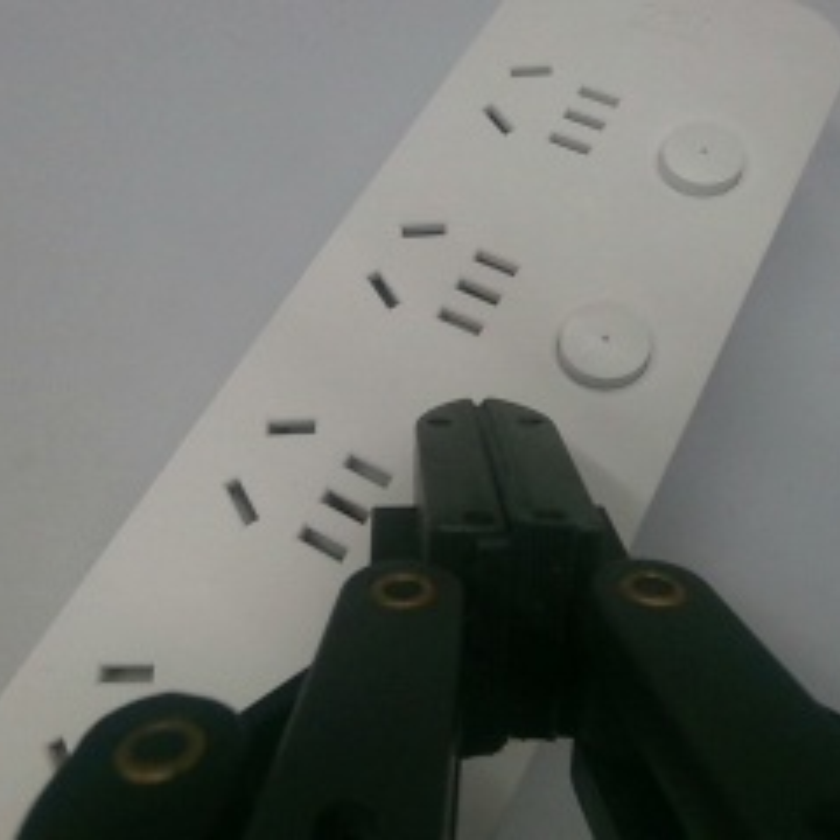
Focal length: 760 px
[request] How far does the camera sit from the power strip in millimeters? Number only.
[reply] 127
[request] will need to grip the round button @ x=701, y=155, how wide is it
Give it in millimeters. Number only.
[reply] 14
